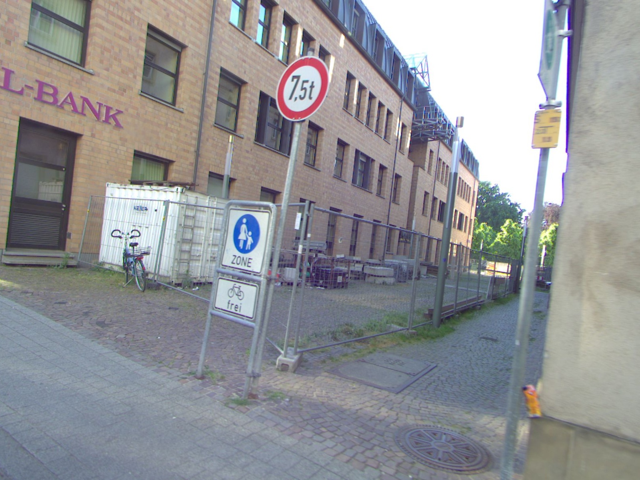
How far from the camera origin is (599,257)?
6.98ft

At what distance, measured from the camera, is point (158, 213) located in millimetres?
9866

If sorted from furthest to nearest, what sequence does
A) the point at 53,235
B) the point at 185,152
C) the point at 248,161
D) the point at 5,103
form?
the point at 248,161 → the point at 185,152 → the point at 53,235 → the point at 5,103

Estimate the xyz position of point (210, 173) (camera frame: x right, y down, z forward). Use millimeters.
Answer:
(-4150, -2410, 14925)

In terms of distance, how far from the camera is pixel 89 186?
1104cm

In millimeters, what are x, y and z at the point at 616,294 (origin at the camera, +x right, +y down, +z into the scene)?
(1543, 276, 2081)

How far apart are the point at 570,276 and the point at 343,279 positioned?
38.4ft

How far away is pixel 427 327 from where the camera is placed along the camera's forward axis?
8579 mm

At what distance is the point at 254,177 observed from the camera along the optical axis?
1671cm

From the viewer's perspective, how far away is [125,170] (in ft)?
38.9

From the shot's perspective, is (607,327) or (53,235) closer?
(607,327)

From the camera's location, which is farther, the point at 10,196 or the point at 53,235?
the point at 53,235

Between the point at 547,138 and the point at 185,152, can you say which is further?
the point at 185,152

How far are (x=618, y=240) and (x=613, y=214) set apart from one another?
0.43ft

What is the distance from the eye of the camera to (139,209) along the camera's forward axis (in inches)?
400

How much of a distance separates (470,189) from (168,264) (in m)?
49.7

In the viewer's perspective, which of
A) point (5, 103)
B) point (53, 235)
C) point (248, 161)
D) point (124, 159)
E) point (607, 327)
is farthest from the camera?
point (248, 161)

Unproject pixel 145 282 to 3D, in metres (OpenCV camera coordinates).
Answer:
(-3.64, 0.85, 8.12)

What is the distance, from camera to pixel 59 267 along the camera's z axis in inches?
407

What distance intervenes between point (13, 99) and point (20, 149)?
1174 mm

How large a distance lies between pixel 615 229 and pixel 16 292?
8.57 meters

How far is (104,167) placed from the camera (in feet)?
37.1

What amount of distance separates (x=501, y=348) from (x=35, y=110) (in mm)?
11949
